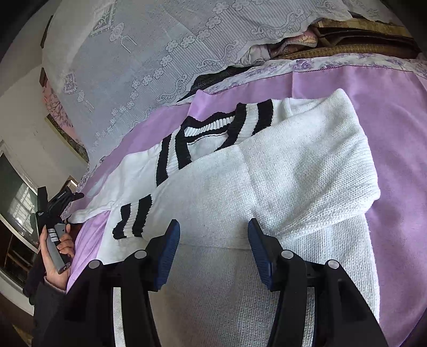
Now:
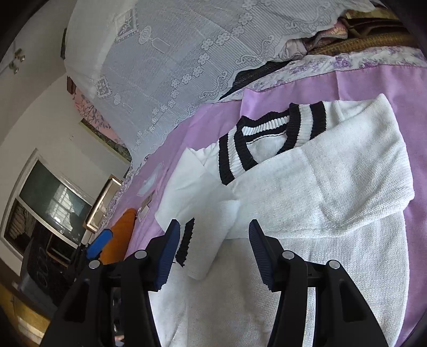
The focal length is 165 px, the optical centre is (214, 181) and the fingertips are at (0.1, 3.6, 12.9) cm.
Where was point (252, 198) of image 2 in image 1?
[179, 198]
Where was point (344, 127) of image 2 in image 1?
[291, 122]
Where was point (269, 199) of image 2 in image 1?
[195, 200]
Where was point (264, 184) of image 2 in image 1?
[192, 183]
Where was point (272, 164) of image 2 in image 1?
[204, 162]
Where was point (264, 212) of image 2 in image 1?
[188, 213]
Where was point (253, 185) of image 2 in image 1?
[182, 185]
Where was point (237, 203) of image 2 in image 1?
[163, 203]
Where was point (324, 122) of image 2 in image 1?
[270, 119]
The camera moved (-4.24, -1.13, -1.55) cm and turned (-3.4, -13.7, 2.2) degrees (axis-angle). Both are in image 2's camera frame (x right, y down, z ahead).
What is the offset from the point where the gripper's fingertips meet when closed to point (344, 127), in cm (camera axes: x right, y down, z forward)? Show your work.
Match in image 1: (291, 122)
Lens distortion: too large to triangulate
Depth ≈ 14.7 cm
Right of the camera ≈ 16.0 cm
Down from the camera ≈ -6.7 cm
Offset = (right, down, depth) - fingertips = (16.0, -6.7, 14.7) - (0.1, 3.6, 12.9) = (15.9, -10.3, 1.8) cm
If I closed now, would that point be between the fingertips? no
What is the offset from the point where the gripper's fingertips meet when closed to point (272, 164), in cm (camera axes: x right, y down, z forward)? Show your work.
Match in image 1: (204, 162)
Lens distortion: too large to triangulate
Depth ≈ 20.6 cm
Right of the camera ≈ 7.5 cm
Down from the camera ≈ -2.3 cm
Offset = (right, down, depth) - fingertips = (7.5, -2.3, 20.6) - (0.1, 3.6, 12.9) = (7.4, -5.9, 7.7) cm
If I closed now, would that point be between the fingertips? no
